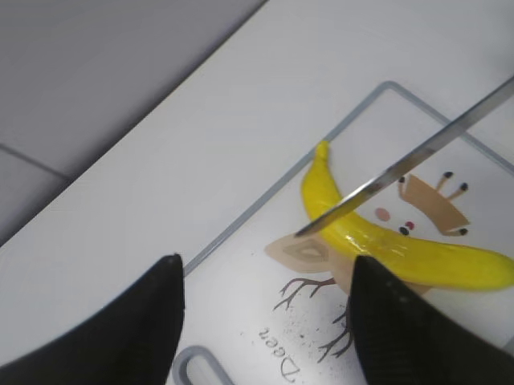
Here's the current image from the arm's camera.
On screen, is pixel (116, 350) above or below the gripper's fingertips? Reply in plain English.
Pixel (116, 350) appears below the gripper's fingertips in the picture.
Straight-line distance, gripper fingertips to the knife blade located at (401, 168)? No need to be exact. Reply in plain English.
The gap from the gripper tips to the knife blade located at (401, 168) is around 27 cm.
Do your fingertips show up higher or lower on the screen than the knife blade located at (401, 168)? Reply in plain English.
In the image, the fingertips appear lower than the knife blade located at (401, 168).
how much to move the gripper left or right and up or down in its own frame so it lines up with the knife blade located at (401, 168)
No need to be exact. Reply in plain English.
To line the gripper up with the knife blade located at (401, 168) in its own frame, it should move 13 cm right and 4 cm down.
